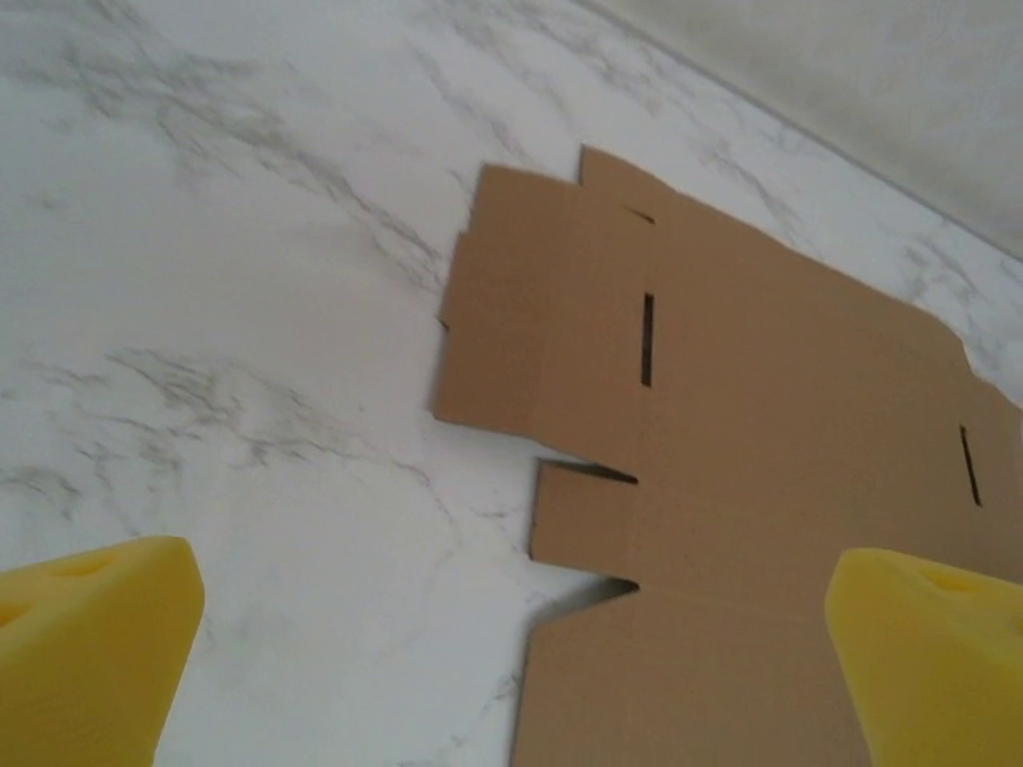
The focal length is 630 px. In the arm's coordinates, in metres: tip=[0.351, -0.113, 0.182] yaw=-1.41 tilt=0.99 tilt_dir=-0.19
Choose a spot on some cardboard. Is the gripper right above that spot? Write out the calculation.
Cardboard: pixel (769, 416)
Where the gripper would land: (311, 609)
Offset right in the picture ≈ 0.257 m
Offset up in the picture ≈ 0.117 m
Picture right, in the arm's axes = (cos(yaw), sin(yaw)) = (cos(-1.41), sin(-1.41)) = (0.160, -0.987)
Picture up, in the arm's axes = (-sin(yaw), cos(yaw)) = (0.987, 0.160)
Move = offset right · picture right + offset up · picture up = 0.257 · (0.160, -0.987) + 0.117 · (0.987, 0.160) = (0.157, -0.235) m
Goal = tip + move = (0.351, -0.113) + (0.157, -0.235) = (0.508, -0.348) m
Length of the move = √(0.157² + (-0.235)²) = 0.283 m
Lined up (within 0.02 m)? 0.283 ≥ 0.02, so no
